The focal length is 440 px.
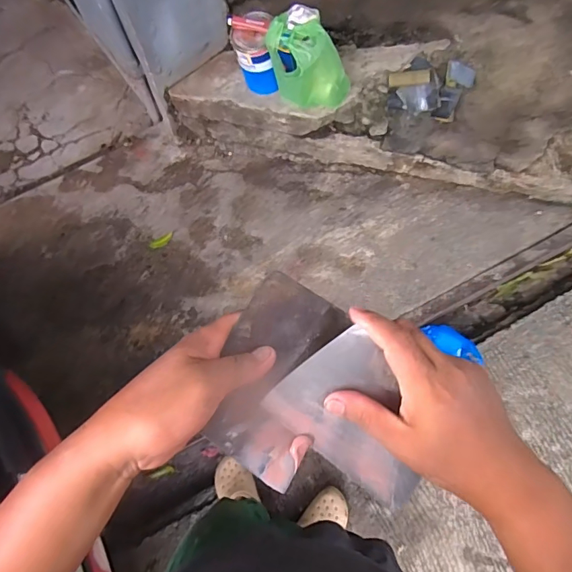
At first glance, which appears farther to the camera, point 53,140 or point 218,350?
point 53,140

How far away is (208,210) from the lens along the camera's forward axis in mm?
1852

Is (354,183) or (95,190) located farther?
(95,190)

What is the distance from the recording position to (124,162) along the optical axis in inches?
79.64

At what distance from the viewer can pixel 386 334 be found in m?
0.304

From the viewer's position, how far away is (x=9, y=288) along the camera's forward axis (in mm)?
1845

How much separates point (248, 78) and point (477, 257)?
105.0 cm

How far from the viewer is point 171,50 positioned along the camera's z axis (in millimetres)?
1635

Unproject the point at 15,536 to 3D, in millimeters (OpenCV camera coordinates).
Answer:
(-165, 153, 267)

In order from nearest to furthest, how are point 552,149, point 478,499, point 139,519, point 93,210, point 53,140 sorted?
point 478,499 < point 139,519 < point 552,149 < point 93,210 < point 53,140

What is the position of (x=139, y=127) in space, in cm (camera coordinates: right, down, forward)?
(-73.9, -80.0, 222.9)

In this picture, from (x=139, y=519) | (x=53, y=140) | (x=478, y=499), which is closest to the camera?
(x=478, y=499)

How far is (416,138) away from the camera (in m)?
1.629

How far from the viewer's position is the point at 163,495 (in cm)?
142.5

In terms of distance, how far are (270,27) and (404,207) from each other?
77.2cm

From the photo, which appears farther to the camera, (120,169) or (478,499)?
(120,169)

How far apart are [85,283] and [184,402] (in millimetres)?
1727

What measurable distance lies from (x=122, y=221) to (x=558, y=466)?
1783mm

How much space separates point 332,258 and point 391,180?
0.401 m

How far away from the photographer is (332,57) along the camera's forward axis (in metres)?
1.442

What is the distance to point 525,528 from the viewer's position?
0.285m

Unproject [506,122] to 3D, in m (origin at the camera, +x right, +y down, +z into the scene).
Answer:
(0.809, -0.598, 1.626)

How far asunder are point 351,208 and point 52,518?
62.48 inches
